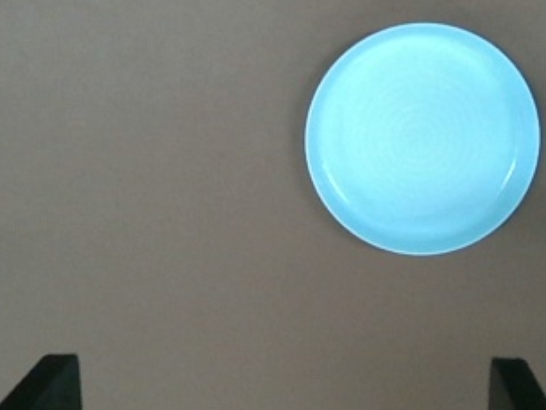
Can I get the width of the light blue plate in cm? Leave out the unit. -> 18.6
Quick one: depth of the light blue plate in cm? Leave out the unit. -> 56.3
